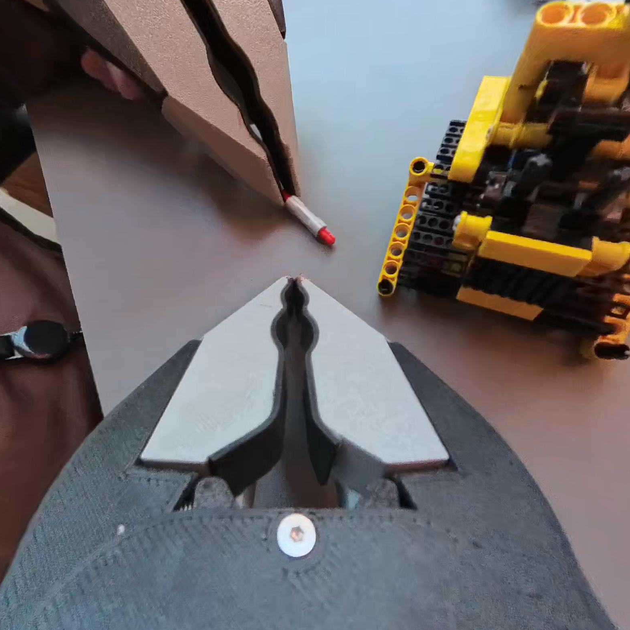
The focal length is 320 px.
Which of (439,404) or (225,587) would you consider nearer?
(225,587)

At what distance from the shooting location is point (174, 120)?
131 millimetres

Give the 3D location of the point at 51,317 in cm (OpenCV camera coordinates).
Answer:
(-19.4, 0.2, 22.6)

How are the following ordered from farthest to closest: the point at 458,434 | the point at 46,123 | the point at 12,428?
the point at 46,123, the point at 12,428, the point at 458,434

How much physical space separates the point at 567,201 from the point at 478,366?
0.064 m

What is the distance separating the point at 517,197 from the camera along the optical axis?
0.090m

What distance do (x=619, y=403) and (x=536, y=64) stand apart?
4.35 inches

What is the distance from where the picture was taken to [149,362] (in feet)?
0.533

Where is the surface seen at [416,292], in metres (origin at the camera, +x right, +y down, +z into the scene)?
(0.043, -0.009, 0.142)

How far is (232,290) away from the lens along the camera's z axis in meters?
0.162

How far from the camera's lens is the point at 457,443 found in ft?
0.231

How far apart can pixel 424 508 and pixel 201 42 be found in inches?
6.53

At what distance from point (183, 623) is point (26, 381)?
9.11 inches

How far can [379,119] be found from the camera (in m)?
0.166

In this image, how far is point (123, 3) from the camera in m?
0.109

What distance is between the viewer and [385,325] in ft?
0.464

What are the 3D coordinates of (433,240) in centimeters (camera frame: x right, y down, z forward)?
(4.2, -2.7, 12.0)

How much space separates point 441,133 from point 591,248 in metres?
0.099

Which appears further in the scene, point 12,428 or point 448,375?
point 12,428

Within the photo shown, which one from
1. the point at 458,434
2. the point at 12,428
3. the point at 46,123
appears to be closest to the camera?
the point at 458,434

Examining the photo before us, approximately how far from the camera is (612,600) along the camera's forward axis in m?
0.107

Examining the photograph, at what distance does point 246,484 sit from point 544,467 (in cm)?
10.6
